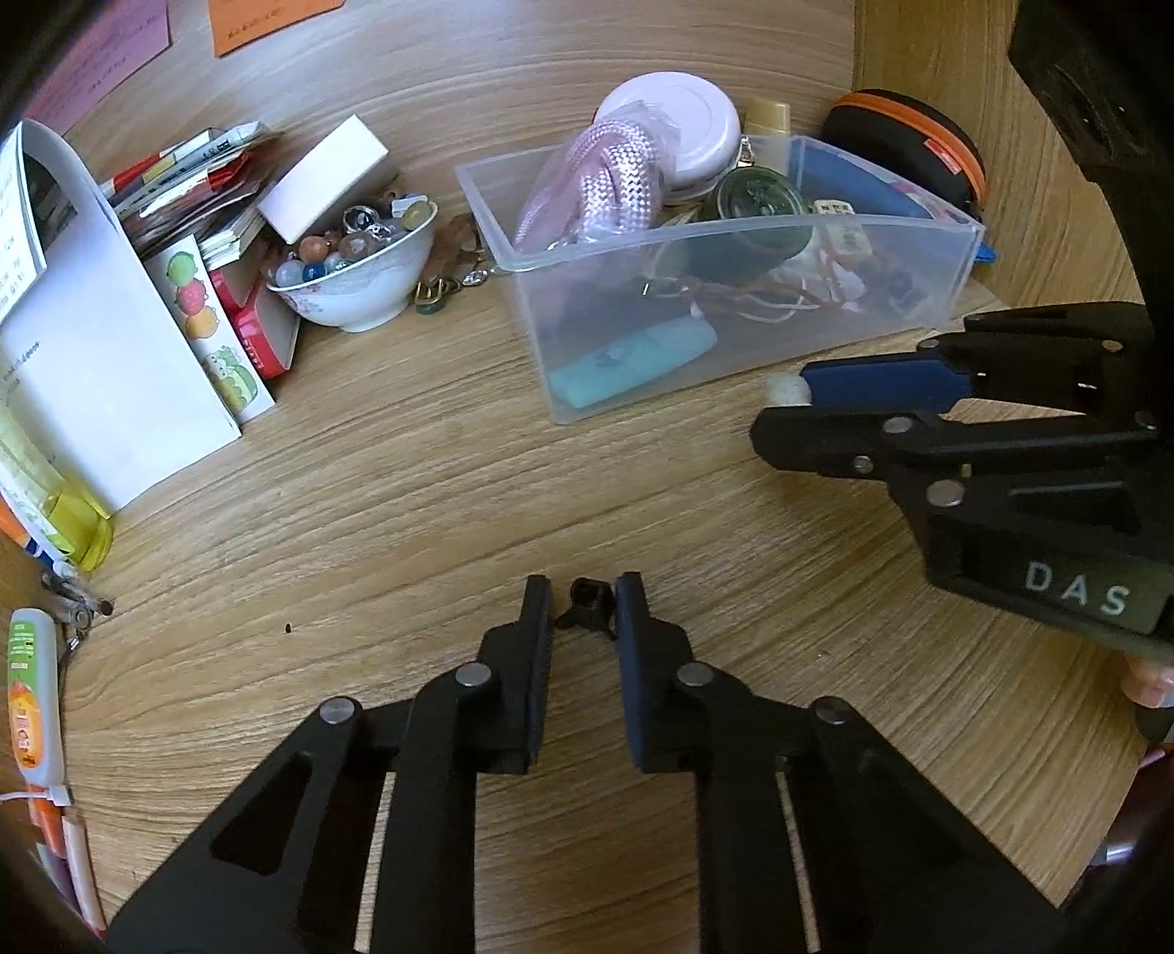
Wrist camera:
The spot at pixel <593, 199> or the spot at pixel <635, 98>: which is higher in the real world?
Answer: The spot at pixel <635, 98>.
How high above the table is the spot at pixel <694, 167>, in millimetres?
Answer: 83 millimeters.
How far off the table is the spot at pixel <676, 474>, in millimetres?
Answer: 0 millimeters.
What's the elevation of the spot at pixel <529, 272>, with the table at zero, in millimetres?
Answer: 69 millimeters.
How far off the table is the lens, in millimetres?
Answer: 125 millimeters.
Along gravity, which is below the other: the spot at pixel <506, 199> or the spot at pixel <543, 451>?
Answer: The spot at pixel <543, 451>.
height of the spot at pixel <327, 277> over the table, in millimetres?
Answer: 52 millimeters.
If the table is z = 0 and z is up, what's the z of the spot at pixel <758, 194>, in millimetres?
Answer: 76 millimeters.
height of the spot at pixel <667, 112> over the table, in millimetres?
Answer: 104 millimeters.
